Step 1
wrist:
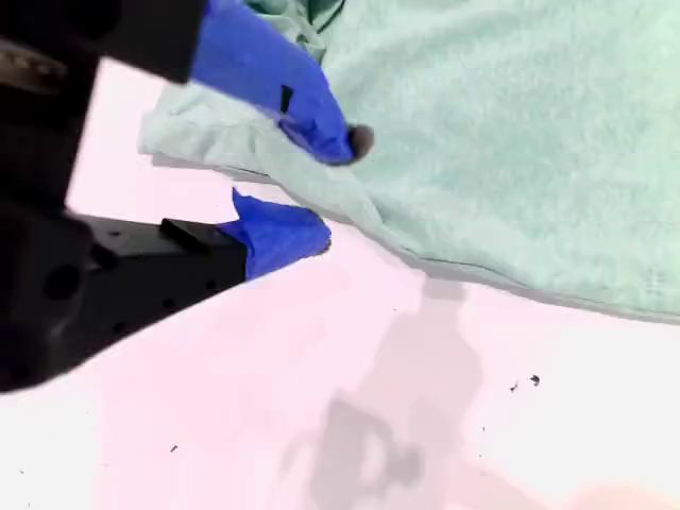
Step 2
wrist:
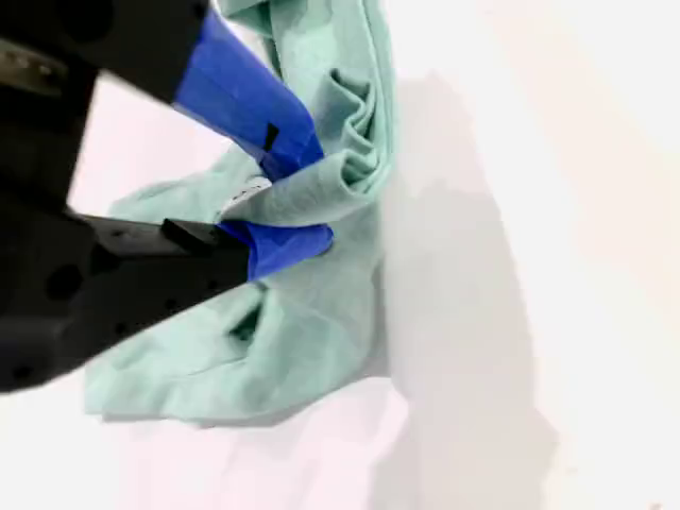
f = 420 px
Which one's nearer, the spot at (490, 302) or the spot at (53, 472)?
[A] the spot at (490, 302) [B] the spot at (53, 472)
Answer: A
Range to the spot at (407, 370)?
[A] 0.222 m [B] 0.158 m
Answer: B
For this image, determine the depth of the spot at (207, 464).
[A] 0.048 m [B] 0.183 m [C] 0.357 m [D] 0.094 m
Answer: B
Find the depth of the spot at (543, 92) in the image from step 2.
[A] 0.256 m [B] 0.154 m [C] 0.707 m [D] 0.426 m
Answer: B
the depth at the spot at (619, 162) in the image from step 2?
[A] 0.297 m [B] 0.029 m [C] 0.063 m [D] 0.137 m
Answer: D
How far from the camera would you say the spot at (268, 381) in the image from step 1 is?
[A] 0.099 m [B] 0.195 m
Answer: B
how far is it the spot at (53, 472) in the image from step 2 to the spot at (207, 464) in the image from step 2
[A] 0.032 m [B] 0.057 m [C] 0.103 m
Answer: C
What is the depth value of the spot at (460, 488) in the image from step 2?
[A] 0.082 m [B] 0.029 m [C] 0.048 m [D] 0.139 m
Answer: D
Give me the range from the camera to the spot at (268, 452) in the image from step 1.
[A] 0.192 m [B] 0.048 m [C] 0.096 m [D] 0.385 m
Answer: A
